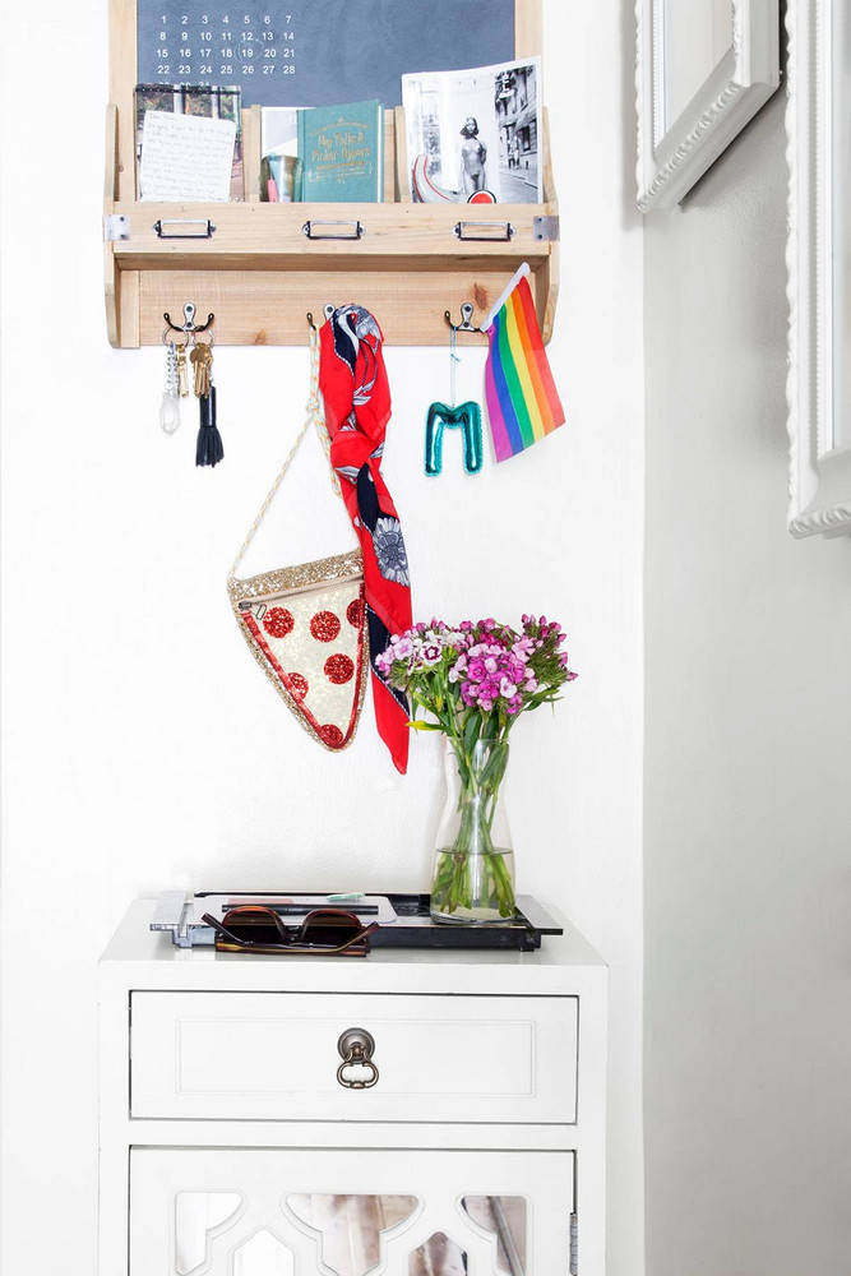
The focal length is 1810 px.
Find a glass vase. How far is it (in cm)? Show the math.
Location: (473, 840)
Opposite edges: (470, 924), (479, 740)
Size in the image = √((479 - 470)² + (924 - 740)²) = 184 px
Actual size ≈ 17.1 cm
Distance from the camera = focal length · actual size / size in the image = 1810 · 17.1 / 184 = 168.2 cm
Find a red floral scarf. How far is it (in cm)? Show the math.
Location: (369, 494)
Opposite edges: (346, 306), (403, 773)
Size in the image = √((403 - 346)² + (773 - 306)²) = 470 px
Actual size ≈ 48.3 cm
Distance from the camera = focal length · actual size / size in the image = 1810 · 48.3 / 470 = 186.0 cm
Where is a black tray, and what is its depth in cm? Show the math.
Location: (448, 932)
Opposite edges: (195, 896), (560, 934)
Size in the image = √((560 - 195)² + (934 - 896)²) = 367 px
Actual size ≈ 33.1 cm
Distance from the camera = focal length · actual size / size in the image = 1810 · 33.1 / 367 = 163.2 cm
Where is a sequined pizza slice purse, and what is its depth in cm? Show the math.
Location: (308, 619)
Opposite edges: (311, 332), (323, 745)
Size in the image = √((323 - 311)² + (745 - 332)²) = 413 px
Actual size ≈ 42.7 cm
Distance from the camera = focal length · actual size / size in the image = 1810 · 42.7 / 413 = 187.1 cm
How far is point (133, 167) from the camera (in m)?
1.834
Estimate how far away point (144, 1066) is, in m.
1.570
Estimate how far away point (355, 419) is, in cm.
185.3
